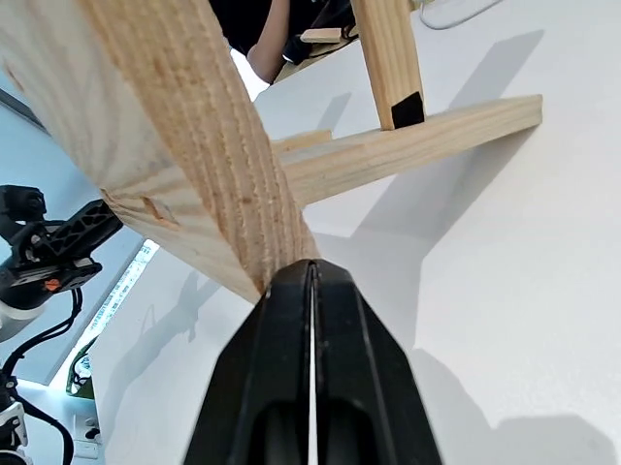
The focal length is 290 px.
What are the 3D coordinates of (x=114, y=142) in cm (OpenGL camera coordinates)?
(-6.7, 3.7, -10.2)

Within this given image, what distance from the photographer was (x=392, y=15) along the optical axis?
14.5 cm

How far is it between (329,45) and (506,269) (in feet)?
2.104

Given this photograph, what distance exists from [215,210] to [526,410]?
167 mm

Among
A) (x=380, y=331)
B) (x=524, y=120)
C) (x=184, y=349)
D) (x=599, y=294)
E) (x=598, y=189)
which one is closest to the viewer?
(x=380, y=331)

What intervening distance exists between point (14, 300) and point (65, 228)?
7.8cm

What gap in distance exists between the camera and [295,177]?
12.2 centimetres

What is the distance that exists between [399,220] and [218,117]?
19.6cm

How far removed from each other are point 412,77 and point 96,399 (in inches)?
23.00

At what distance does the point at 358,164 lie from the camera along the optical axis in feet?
0.457

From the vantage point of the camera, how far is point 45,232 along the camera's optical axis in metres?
0.245

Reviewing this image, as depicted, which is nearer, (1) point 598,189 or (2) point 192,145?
(2) point 192,145

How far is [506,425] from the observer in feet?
0.466

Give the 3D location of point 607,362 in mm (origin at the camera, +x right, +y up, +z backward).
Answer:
(133, -51, -129)

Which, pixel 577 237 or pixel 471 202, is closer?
pixel 577 237

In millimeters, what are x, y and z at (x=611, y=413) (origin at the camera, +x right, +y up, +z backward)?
(127, -69, -120)

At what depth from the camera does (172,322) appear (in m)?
0.421

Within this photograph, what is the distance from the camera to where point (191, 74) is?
0.247 feet

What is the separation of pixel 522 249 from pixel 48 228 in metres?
0.356

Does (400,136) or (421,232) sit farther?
(421,232)

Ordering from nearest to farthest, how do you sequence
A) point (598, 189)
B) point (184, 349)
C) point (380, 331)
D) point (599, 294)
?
point (380, 331) → point (599, 294) → point (598, 189) → point (184, 349)

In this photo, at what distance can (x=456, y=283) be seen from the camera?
193mm

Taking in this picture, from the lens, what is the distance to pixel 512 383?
149mm
